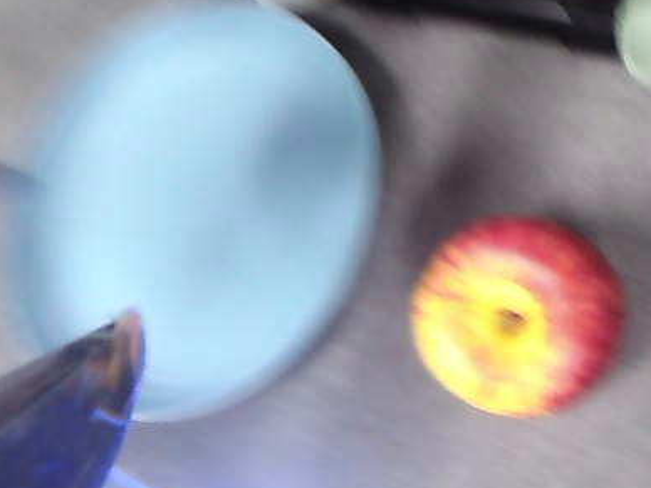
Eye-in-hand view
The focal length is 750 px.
Query: Which is closest to the camera between the apple and the blue plate?
Result: apple
Query: Is the apple's width under 8 cm? Yes or no?
Result: Yes.
Query: If you stretched a string from the blue plate at pixel (203, 198) straight to the apple at pixel (517, 304), how long would it be, in centimeters? Just the number.
Result: 18.7
